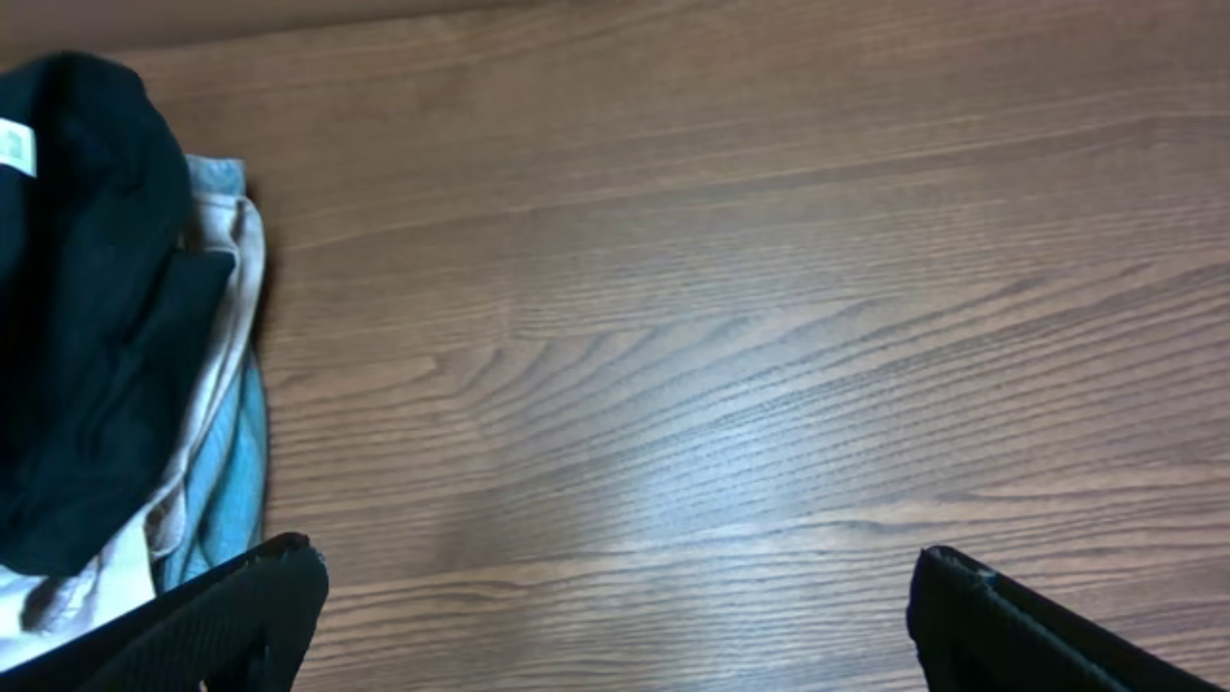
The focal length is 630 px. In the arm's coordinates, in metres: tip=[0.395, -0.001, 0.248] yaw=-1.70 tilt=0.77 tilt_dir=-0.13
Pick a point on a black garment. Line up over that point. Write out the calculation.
Black garment: at (108, 296)
Spot straight below the gripper: (612, 557)
Offset right in the image ≈ -0.211 m
Offset up in the image ≈ 0.100 m
Image right, in the arm's axes = (cos(yaw), sin(yaw)) = (cos(-1.70), sin(-1.70)) = (-0.129, -0.992)
Image up, in the arm's axes = (-sin(yaw), cos(yaw)) = (0.992, -0.129)
Move = offset right × image right + offset up × image up = -0.211 × (-0.129, -0.992) + 0.100 × (0.992, -0.129) = (0.126, 0.196) m
Goal = tip + move = (0.395, -0.001) + (0.126, 0.196) = (0.521, 0.195) m
Length of the move = √(0.126² + 0.196²) = 0.233 m
Lined up to begin with (within 0.02 m)? 0.233 ≥ 0.02, so no
